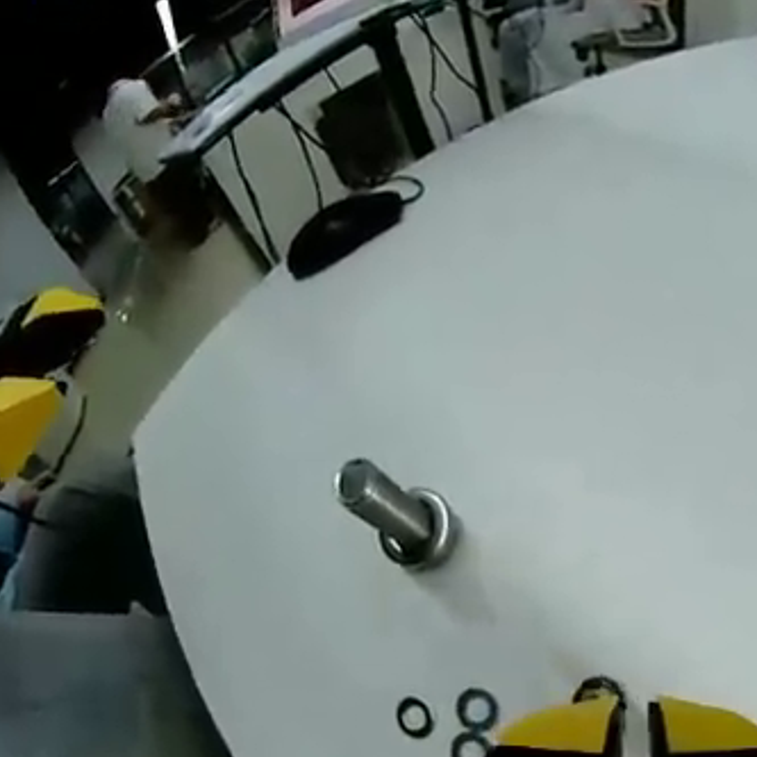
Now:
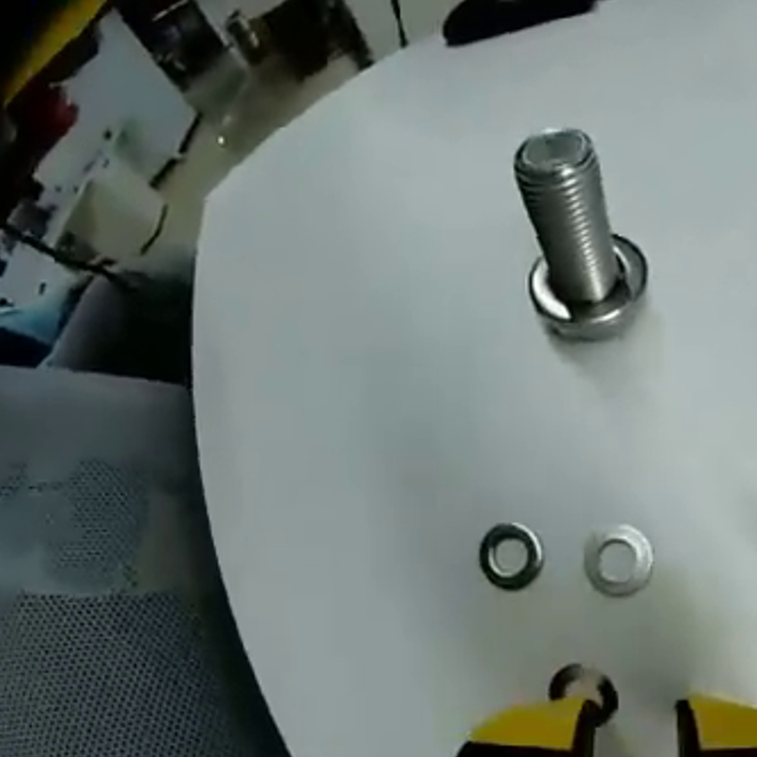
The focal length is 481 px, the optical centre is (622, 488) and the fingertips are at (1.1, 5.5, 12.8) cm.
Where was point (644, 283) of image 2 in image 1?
[452, 522]
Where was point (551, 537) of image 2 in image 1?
[436, 700]
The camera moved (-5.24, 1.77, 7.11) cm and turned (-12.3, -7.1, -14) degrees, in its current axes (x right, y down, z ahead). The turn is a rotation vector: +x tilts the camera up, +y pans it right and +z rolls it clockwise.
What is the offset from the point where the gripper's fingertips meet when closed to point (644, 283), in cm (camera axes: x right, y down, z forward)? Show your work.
In image 1: (452, 522)
Lens distortion: too large to triangulate
Depth by eye: about 13.5 cm
Right of the camera: about 0.7 cm
Down from the camera: about -6.2 cm
Offset = (right, down, depth) - fingertips = (0.7, -6.2, 13.5) - (1.1, 5.5, 12.8) = (-0.4, -11.7, 0.7) cm
Would closing now pinch that exact spot? no
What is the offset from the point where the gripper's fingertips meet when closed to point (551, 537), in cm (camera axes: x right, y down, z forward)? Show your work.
In image 1: (436, 700)
Lens distortion: too large to triangulate
Depth by eye: about 13.7 cm
Right of the camera = (x - centre x) * depth / focal length = (551 - 622) * 13.7 / 481 = -2.0 cm
Down from the camera = (y - centre y) * depth / focal length = (537 - 488) * 13.7 / 481 = 1.4 cm
Offset = (right, down, depth) - fingertips = (-2.0, 1.4, 13.7) - (1.1, 5.5, 12.8) = (-3.1, -4.1, 0.9) cm
Would closing now pinch that exact spot? no
